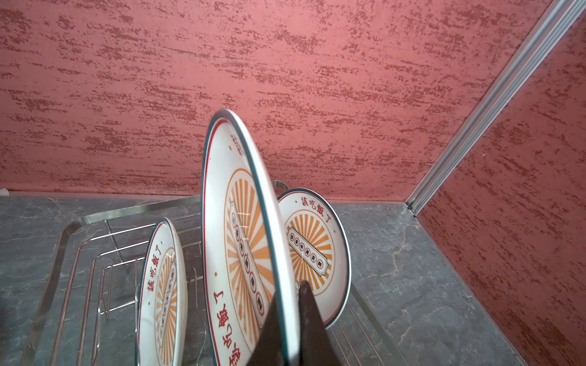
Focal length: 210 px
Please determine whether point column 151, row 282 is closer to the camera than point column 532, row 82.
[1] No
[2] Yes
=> 2
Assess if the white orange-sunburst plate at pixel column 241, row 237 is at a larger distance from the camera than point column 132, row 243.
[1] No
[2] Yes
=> 1
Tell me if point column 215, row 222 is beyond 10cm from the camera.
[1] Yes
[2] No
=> 1
